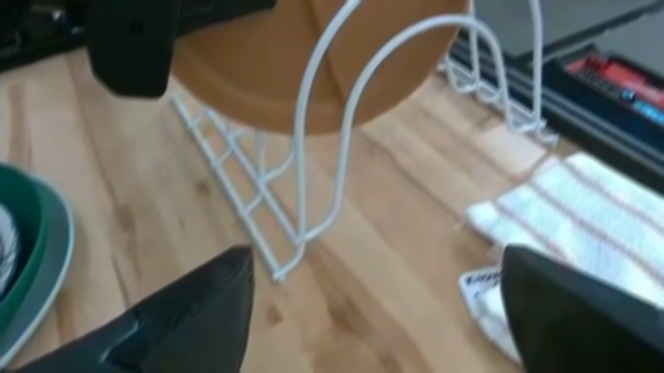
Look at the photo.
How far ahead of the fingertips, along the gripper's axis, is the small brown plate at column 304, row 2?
around 21.1 cm
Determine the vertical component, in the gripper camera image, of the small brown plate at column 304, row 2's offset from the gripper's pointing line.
up by 5.1 cm
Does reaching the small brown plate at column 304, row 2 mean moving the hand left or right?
left
